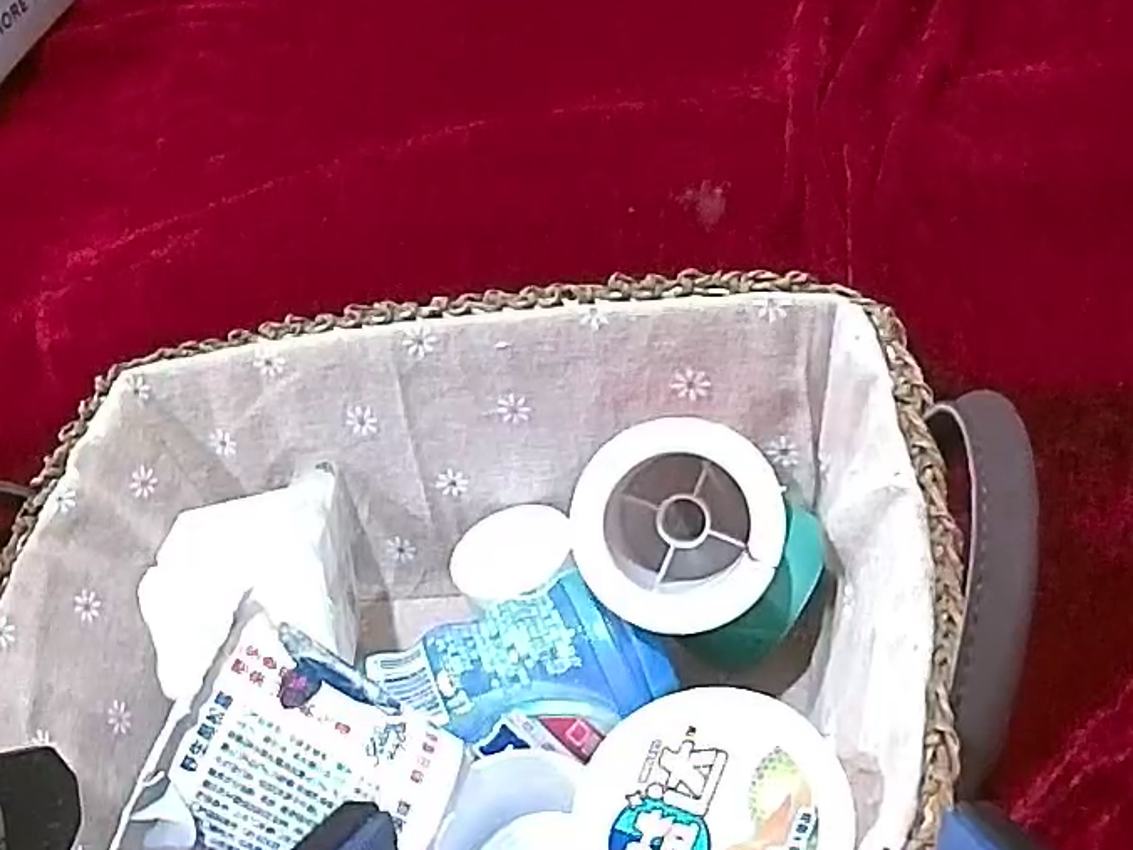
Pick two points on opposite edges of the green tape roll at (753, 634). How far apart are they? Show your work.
True size: about 4.3 cm
Opposite edges: (717, 664), (818, 527)
Size in pixels = sqrt((818 - 717)^2 + (664 - 527)^2) = 170 px
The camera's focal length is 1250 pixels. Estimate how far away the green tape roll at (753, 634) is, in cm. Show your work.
Depth = focal length * true size / size in pixels = 1250 * 4.3 / 170 = 31.6 cm
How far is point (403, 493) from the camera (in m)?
0.37
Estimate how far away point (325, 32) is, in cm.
44.4
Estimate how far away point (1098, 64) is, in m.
0.34
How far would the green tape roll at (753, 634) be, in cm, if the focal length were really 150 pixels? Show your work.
Depth = focal length * true size / size in pixels = 150 * 4.3 / 170 = 3.8 cm
